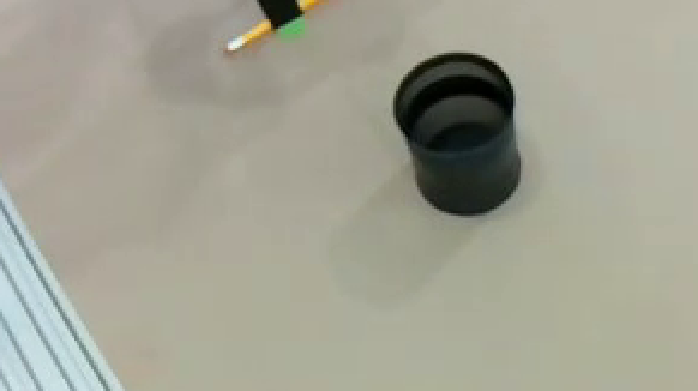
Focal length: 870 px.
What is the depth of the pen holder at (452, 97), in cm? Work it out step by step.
True size ≈ 11.8 cm
Edges: (450, 53), (463, 213)
Apparent size = √((463 - 450)² + (213 - 53)²) = 161 px
Depth = focal length · true size / apparent size = 870 · 11.8 / 161 = 63.8 cm
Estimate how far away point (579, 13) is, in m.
0.70
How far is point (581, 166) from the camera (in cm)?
65.6
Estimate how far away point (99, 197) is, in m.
0.70
